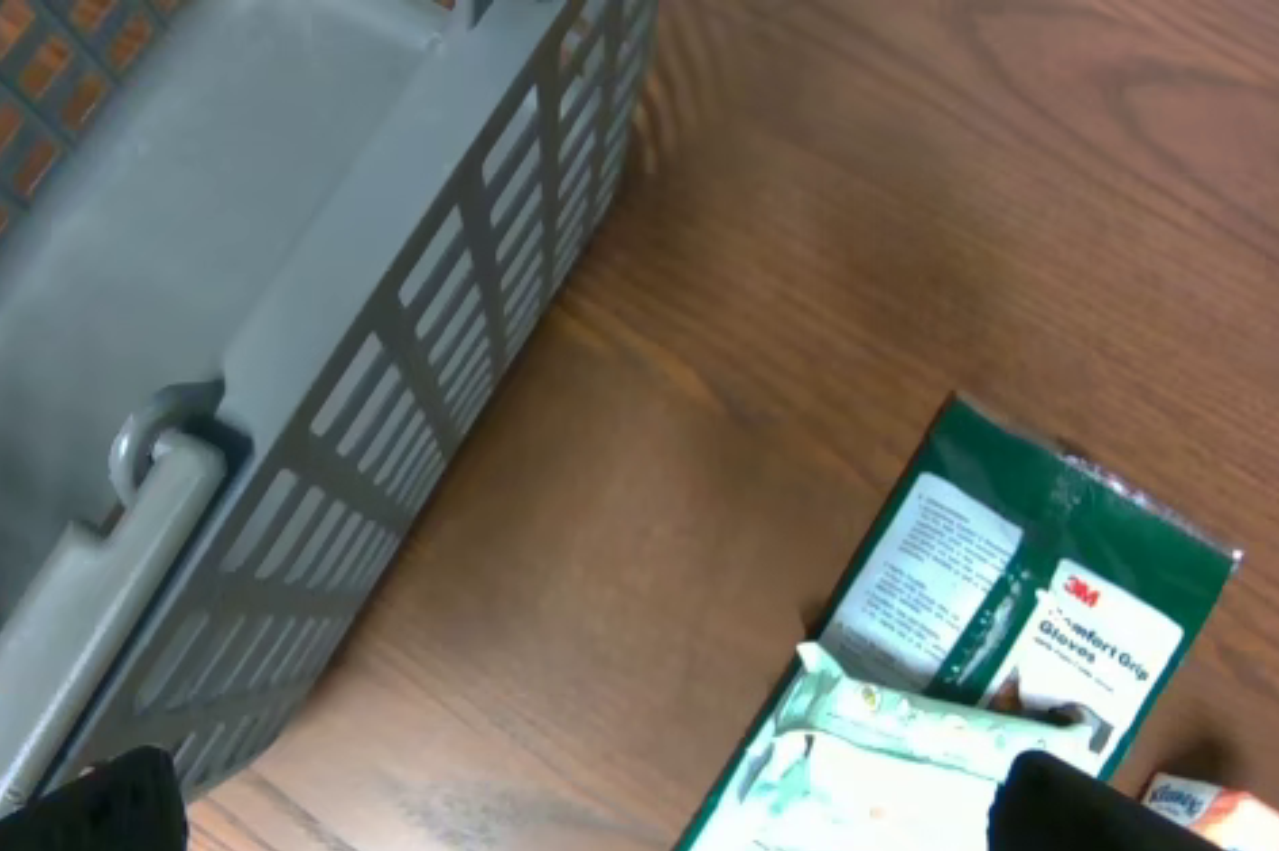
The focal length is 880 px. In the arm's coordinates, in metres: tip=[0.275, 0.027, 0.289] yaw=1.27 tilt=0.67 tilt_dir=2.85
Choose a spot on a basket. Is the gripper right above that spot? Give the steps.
Basket: at (134, 269)
Spot straight below the gripper: (575, 713)
Error right in the picture ≈ -0.209 m
Error up in the picture ≈ 0.199 m
Picture right, in the arm's axes = (cos(yaw), sin(yaw)) = (cos(1.27), sin(1.27)) = (0.296, 0.955)
Picture up, in the arm's axes = (-sin(yaw), cos(yaw)) = (-0.955, 0.296)
Move = error right * picture right + error up * picture up = -0.209 * (0.296, 0.955) + 0.199 * (-0.955, 0.296) = (-0.252, -0.141) m
Target = tip + move = (0.275, 0.027) + (-0.252, -0.141) = (0.023, -0.114) m
Distance to move = sqrt((-0.252)^2 + (-0.141)^2) = 0.289 m
Lined up (within 0.02 m)? 0.289 >= 0.02, so no
